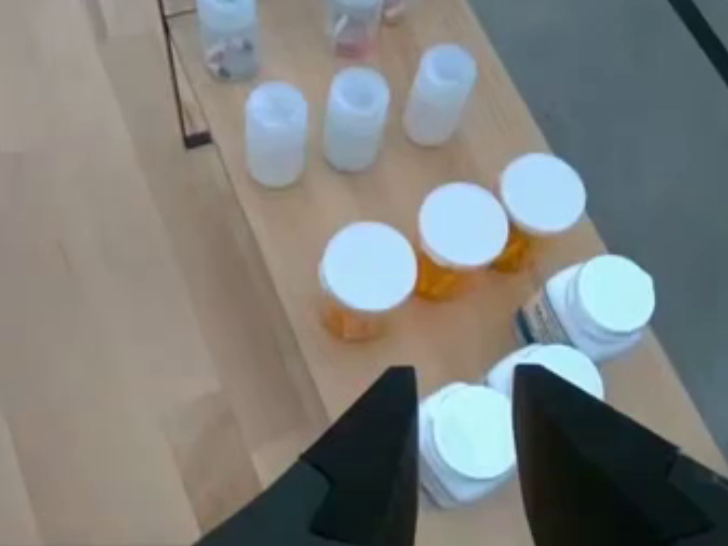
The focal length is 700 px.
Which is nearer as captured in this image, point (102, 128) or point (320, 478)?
point (320, 478)

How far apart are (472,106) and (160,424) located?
0.302 meters

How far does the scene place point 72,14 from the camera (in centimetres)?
61.4

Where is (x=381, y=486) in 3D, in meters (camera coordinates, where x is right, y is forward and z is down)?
(0.002, 0.068, 0.021)

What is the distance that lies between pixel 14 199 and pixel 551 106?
1318mm

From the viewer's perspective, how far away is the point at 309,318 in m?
0.387

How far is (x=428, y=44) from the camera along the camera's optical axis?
1.522 feet

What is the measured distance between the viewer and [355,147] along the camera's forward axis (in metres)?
0.393

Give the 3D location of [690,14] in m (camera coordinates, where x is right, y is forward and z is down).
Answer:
(0.841, 1.779, -0.668)

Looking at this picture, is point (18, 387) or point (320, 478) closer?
point (320, 478)

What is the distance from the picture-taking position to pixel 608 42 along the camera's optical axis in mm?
1707

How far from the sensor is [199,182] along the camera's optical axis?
0.570m

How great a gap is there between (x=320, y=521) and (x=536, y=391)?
43 mm

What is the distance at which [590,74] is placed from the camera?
1662 mm

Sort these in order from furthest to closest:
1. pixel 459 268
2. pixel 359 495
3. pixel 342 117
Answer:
pixel 342 117 > pixel 459 268 > pixel 359 495

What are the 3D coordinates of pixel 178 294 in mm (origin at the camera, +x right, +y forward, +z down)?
(-137, 533, 16)

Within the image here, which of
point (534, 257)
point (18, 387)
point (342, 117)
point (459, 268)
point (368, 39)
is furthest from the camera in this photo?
point (18, 387)

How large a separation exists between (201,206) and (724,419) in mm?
1233

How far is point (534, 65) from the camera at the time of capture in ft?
5.426

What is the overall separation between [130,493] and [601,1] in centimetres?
170.4

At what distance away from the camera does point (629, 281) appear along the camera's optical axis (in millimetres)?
327

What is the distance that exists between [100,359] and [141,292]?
56 millimetres

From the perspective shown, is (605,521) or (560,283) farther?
(560,283)
